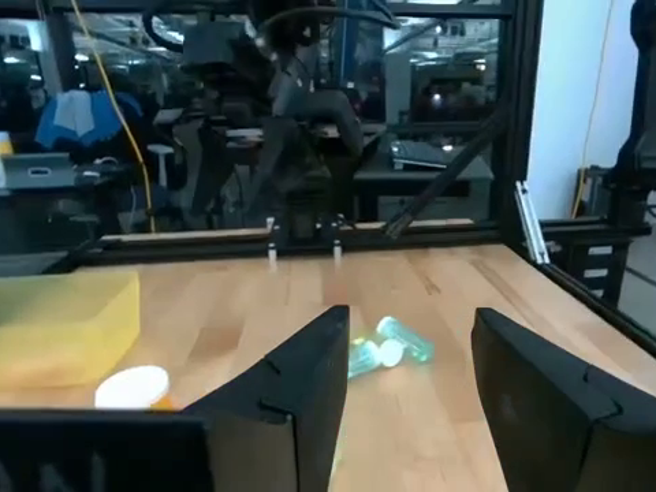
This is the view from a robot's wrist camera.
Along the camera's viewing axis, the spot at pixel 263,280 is 0.72 meters out.
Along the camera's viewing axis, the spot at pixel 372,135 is 1.51 meters out.
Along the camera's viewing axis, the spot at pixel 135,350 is 0.53 meters out.
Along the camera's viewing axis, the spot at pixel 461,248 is 0.84 meters out.
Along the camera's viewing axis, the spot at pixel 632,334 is 0.49 meters out.
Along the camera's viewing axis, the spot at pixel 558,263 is 0.84 meters out.
